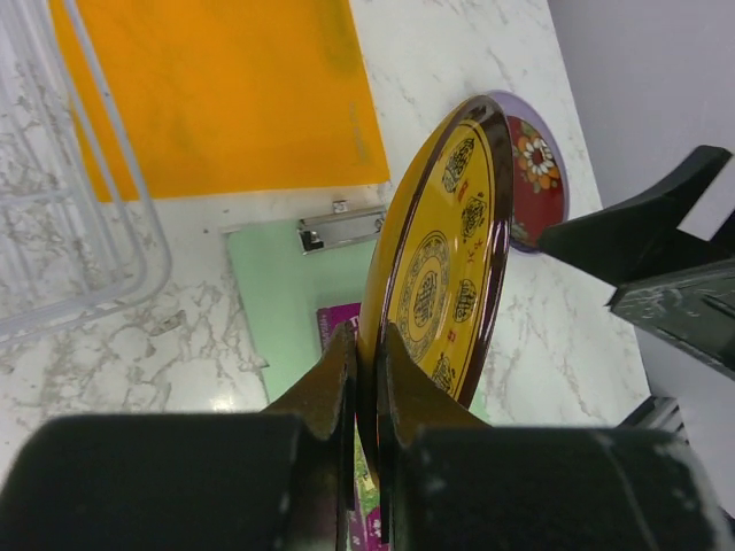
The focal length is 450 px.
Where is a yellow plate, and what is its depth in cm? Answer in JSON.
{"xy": [438, 266], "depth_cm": 19.4}
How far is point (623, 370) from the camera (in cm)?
65.3
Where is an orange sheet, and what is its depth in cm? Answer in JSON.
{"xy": [241, 94], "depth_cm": 35.5}
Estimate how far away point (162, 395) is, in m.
0.296
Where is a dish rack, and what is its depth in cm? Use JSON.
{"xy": [85, 258], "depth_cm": 28.2}
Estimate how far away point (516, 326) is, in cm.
51.9
